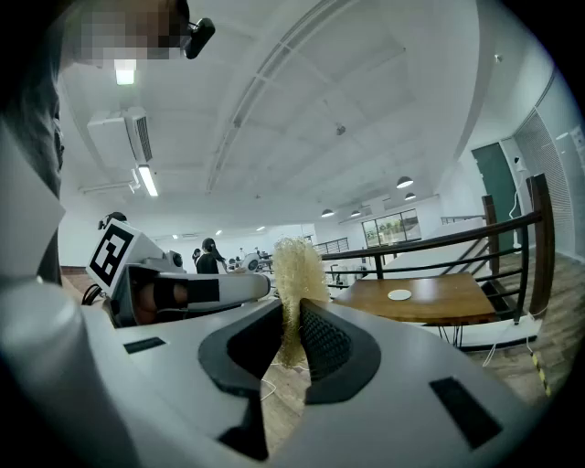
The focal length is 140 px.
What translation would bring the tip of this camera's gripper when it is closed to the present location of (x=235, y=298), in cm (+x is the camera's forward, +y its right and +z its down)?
(0.3, -4.1, 0.5)

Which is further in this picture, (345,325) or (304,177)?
(304,177)

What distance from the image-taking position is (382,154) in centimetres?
344.0

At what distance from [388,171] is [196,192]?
6.624 m

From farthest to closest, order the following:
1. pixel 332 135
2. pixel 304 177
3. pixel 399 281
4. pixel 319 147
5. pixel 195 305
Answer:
pixel 304 177 > pixel 319 147 > pixel 332 135 > pixel 399 281 > pixel 195 305

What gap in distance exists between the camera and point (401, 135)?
2.647 meters

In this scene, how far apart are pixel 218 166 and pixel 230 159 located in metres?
0.373

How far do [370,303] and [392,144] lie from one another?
174.99 inches

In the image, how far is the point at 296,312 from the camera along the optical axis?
9.8cm

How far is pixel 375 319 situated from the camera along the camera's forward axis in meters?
0.065

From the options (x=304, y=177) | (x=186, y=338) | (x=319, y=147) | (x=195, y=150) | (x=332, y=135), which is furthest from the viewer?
(x=304, y=177)

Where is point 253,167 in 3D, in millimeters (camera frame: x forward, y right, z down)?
(3611, -1013, -1806)

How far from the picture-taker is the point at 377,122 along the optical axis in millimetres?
2415

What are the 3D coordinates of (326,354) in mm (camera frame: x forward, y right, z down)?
(67, 23, 75)

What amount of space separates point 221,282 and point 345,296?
1140mm

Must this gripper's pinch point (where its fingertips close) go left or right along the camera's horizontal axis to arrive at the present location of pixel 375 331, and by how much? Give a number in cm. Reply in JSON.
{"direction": "right", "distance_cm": 5.0}

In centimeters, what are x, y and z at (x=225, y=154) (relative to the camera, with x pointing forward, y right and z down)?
(260.5, -139.6, -169.2)

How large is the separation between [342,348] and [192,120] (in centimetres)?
304.4

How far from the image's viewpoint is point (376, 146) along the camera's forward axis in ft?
10.419

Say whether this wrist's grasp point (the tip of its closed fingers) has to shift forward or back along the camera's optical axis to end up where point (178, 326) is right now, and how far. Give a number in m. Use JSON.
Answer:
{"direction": "back", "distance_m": 0.056}

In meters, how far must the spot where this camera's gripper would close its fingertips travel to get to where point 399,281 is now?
1.285

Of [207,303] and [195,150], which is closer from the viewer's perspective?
[207,303]

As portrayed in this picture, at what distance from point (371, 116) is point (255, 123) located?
2.528 m

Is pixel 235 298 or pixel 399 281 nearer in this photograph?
pixel 235 298

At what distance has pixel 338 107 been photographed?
208.9 cm

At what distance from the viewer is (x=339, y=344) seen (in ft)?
0.194

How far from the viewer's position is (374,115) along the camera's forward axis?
2229 millimetres
